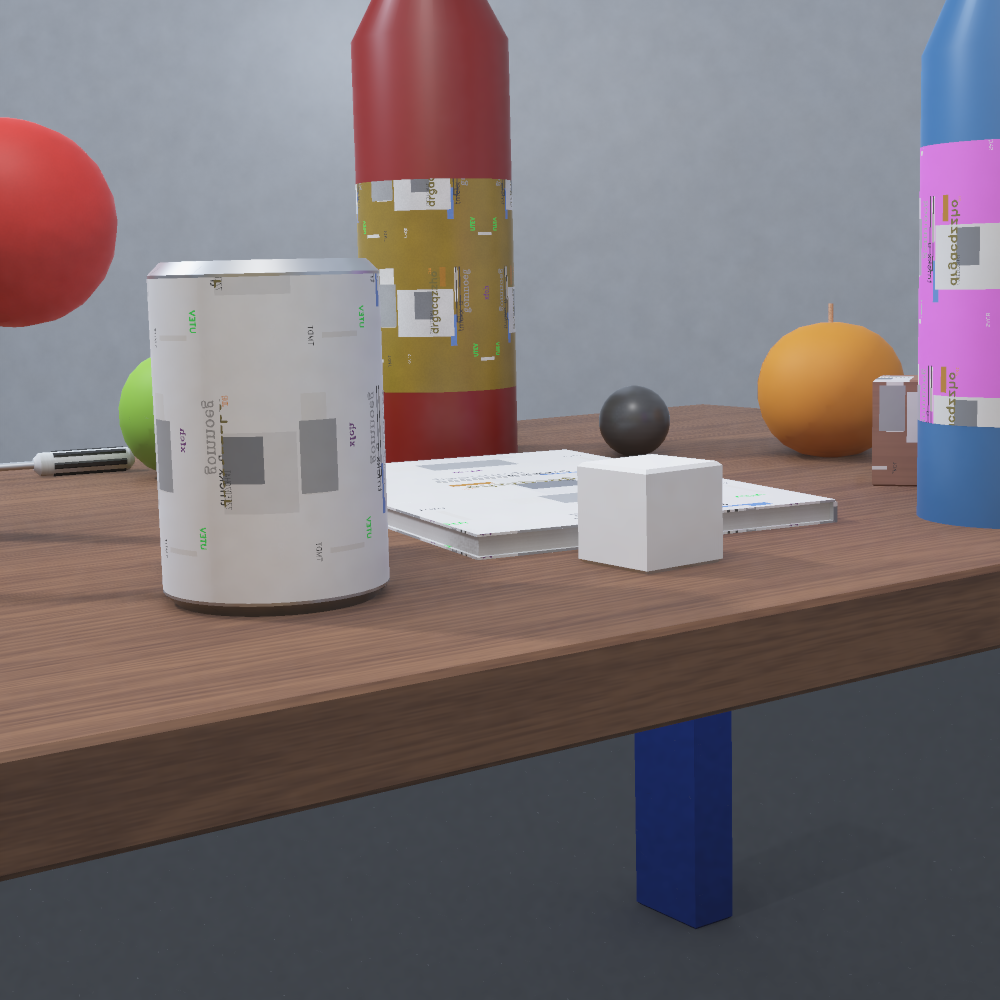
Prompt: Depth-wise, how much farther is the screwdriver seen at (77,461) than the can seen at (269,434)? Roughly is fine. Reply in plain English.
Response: It's 398 mm farther away.

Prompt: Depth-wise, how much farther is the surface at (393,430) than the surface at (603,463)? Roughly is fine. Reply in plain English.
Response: It's 330 mm farther away.

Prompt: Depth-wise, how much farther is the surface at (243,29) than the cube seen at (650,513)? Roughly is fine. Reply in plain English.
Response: It's 3434 mm farther away.

